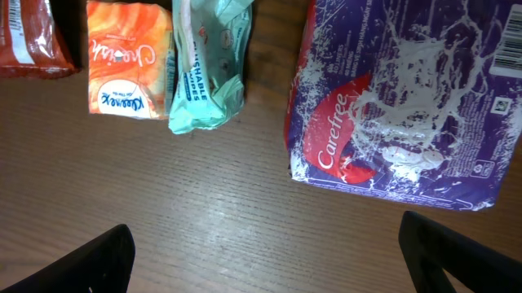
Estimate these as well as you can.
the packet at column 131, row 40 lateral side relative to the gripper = left
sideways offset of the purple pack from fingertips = right 0.073 metres
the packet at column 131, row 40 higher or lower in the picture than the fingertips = higher
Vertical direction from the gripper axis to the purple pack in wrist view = up
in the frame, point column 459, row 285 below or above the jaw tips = below
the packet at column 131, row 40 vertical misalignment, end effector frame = up 0.063 metres
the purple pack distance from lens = 0.132 metres
